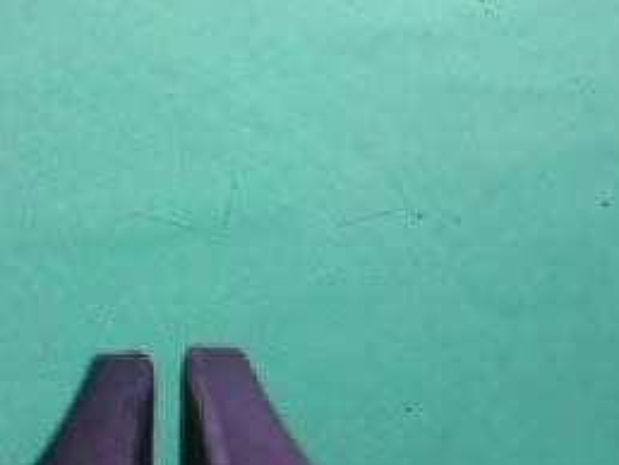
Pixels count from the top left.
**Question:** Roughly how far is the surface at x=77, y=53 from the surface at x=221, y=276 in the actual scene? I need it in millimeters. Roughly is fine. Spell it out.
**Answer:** one hundred six millimetres

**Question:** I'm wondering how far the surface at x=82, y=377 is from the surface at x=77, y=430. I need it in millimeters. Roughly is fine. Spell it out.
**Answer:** two hundred nine millimetres

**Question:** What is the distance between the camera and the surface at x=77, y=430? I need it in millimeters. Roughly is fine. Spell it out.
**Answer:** ninety-nine millimetres

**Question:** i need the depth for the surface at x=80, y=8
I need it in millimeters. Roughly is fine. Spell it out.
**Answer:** four hundred thirteen millimetres

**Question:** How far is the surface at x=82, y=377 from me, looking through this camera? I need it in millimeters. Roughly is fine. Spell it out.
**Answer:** three hundred three millimetres

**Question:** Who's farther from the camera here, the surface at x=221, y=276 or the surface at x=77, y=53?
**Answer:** the surface at x=77, y=53

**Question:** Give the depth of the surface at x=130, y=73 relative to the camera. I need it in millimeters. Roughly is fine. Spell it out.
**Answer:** three hundred ninety-four millimetres

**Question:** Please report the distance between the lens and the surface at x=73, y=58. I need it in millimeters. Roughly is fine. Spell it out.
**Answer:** three hundred ninety-two millimetres

